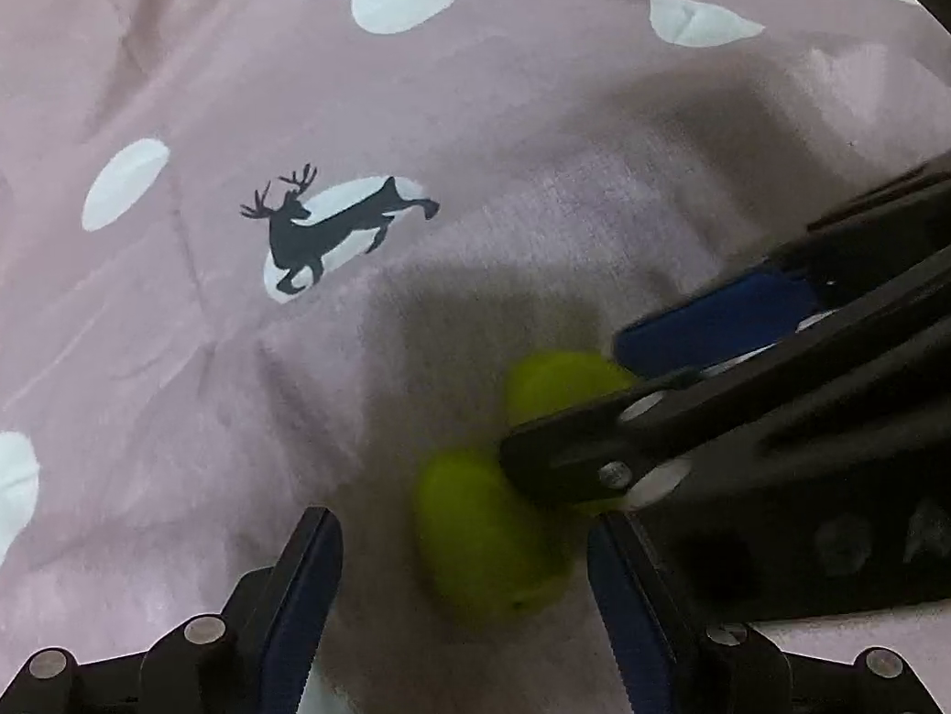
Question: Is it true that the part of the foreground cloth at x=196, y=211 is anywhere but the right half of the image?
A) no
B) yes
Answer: B) yes

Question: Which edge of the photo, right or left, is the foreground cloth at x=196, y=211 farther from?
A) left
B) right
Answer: B) right

